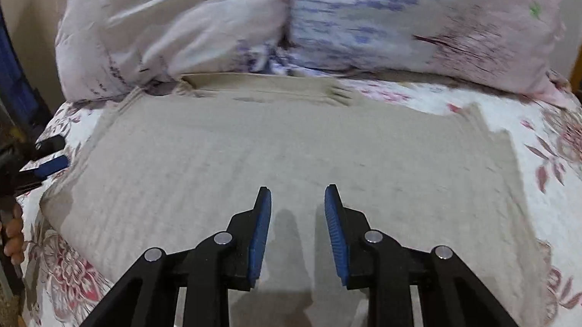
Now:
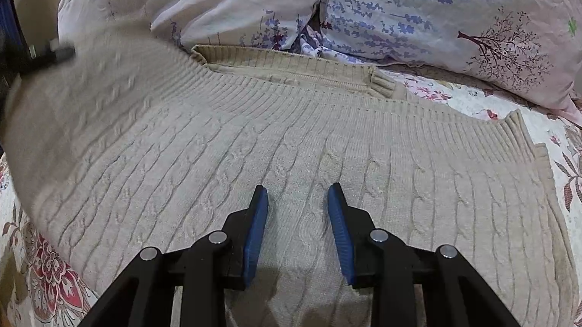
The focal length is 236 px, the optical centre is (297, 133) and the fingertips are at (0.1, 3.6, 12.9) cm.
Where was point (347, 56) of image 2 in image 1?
[314, 70]
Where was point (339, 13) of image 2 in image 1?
[302, 33]
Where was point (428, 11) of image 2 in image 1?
[381, 20]
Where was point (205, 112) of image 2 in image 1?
[197, 132]
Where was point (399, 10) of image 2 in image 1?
[353, 24]
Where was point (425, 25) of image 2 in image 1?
[379, 34]
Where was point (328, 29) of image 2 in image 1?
[294, 48]
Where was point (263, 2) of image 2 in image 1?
[234, 32]
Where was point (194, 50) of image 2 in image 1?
[181, 79]
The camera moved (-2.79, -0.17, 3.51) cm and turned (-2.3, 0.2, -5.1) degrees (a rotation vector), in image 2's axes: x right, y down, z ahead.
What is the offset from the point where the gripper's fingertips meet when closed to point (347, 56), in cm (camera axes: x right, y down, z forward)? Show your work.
In image 1: (314, 70)
Lens distortion: too large to triangulate
Estimated depth ≈ 24.2 cm
Right of the camera ≈ 5.4 cm
Down from the camera ≈ -8.4 cm
From the fingertips = (right, down, depth) - fingertips = (5.4, -8.4, 24.2) - (0.1, 3.6, 12.9) = (5.3, -12.0, 11.3) cm
Between the fingers? no
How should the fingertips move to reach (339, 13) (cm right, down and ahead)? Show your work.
In image 1: (302, 33)
Lens distortion: too large to triangulate
Estimated depth ≈ 22.0 cm
Right of the camera ≈ 4.4 cm
Down from the camera ≈ -12.6 cm
From the fingertips = (right, down, depth) - fingertips = (4.4, -12.6, 22.0) - (0.1, 3.6, 12.9) = (4.3, -16.2, 9.1) cm
Between the fingers? no
